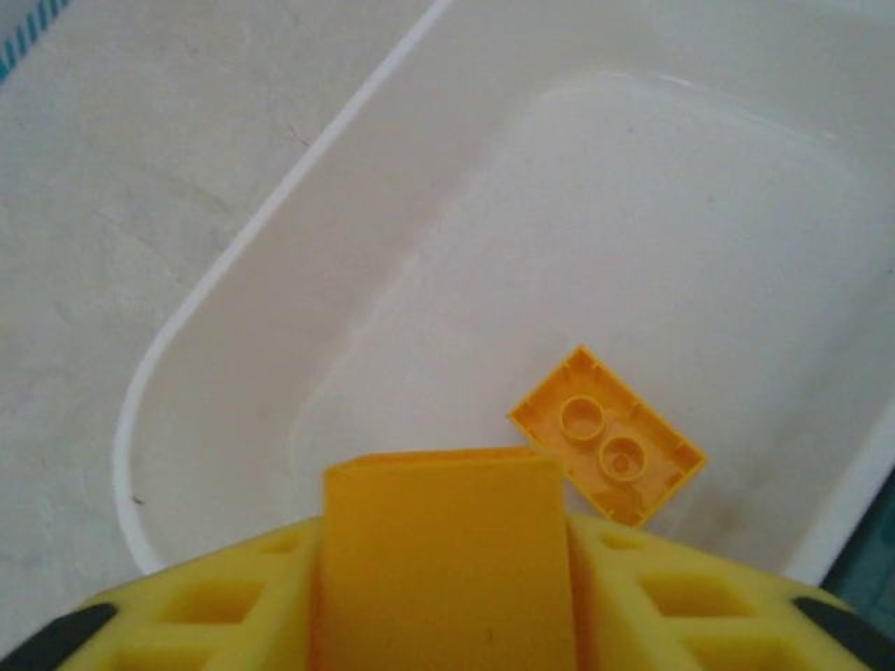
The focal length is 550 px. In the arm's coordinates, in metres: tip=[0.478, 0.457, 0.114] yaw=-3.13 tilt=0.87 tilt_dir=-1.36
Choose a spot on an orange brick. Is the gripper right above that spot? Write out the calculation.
Orange brick: at (441, 552)
Where the gripper would land: (449, 544)
Error right in the picture ~ 0.004 m
Error up in the picture ~ -0.002 m
Picture right, in the arm's axes = (cos(yaw), sin(yaw)) = (cos(-3.13), sin(-3.13)) = (-1.000, -0.012)
Picture up, in the arm's axes = (-sin(yaw), cos(yaw)) = (0.012, -1.000)
Move = error right * picture right + error up * picture up = 0.004 * (-1.000, -0.012) + (-0.002) * (0.012, -1.000) = (-0.004, 0.002) m
Target = tip + move = (0.478, 0.457) + (-0.004, 0.002) = (0.474, 0.459) m
Distance to move = sqrt((-0.004)**2 + 0.002**2) = 0.004 m
Lined up (within 0.02 m)? 0.004 < 0.02, so yes
